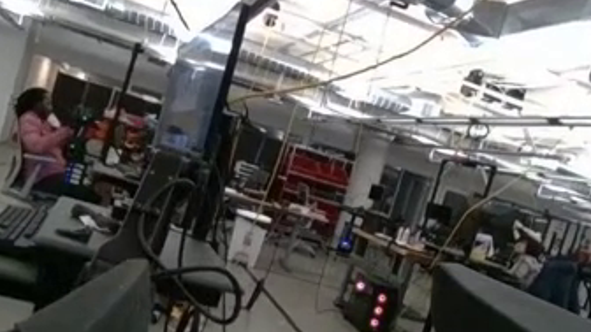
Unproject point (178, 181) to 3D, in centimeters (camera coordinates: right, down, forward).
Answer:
(-14.5, 2.0, 69.5)

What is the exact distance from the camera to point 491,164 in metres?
5.805

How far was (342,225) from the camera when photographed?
18.979 ft

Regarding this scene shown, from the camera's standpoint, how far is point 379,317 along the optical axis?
5342 mm

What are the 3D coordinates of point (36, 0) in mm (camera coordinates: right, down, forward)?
(-2474, -1575, 5295)

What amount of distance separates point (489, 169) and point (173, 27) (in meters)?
3.359

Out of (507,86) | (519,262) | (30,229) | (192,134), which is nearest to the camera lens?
(192,134)

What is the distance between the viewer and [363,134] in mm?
5806

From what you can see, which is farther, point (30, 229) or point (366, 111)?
point (366, 111)

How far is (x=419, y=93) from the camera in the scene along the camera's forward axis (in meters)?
5.773

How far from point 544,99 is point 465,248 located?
1.709 meters

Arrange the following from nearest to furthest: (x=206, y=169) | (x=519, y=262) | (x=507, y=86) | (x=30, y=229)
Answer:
(x=206, y=169) → (x=30, y=229) → (x=519, y=262) → (x=507, y=86)

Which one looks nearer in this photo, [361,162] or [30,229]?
[30,229]

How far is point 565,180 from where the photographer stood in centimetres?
577.5

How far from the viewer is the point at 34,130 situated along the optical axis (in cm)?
449.5

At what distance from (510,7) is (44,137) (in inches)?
152.19

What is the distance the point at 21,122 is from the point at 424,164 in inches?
147.81

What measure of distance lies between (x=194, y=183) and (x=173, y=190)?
53 mm

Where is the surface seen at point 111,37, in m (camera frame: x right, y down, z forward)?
(-1.754, -1.220, 5.358)

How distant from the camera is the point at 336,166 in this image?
18.766ft

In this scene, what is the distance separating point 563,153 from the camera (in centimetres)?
580.3

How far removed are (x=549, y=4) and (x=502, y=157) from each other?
1.787 meters

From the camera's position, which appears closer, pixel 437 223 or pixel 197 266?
pixel 197 266
